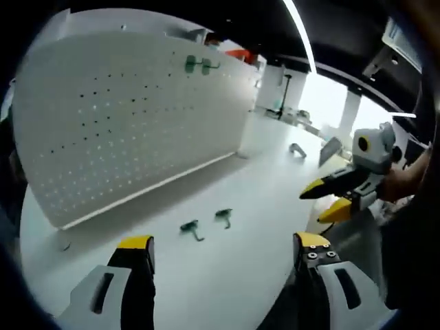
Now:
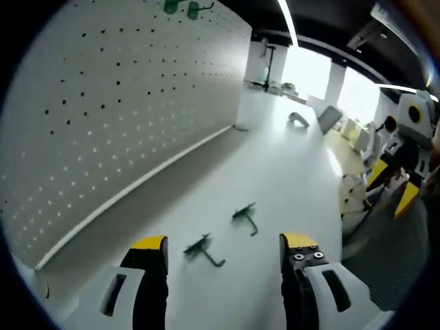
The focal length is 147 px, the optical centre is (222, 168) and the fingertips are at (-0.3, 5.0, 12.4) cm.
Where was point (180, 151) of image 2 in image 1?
[181, 171]
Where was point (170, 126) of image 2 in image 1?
[173, 150]
